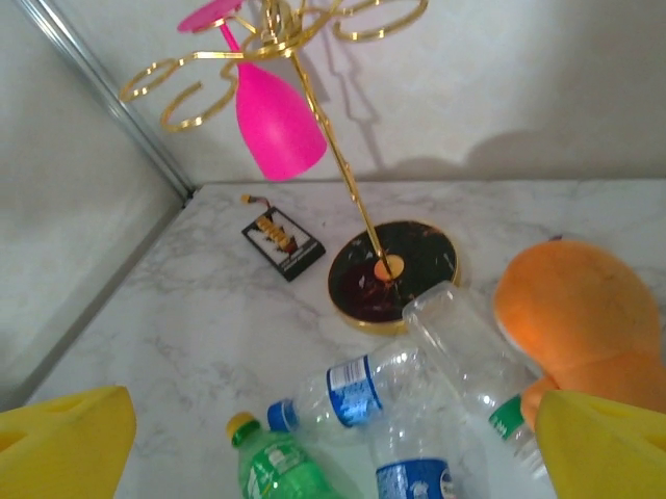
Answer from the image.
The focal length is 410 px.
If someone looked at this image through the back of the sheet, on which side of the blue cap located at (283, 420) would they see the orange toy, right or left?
left
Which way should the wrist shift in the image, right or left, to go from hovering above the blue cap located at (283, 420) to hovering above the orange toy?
right
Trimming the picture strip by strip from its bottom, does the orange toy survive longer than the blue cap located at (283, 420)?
yes
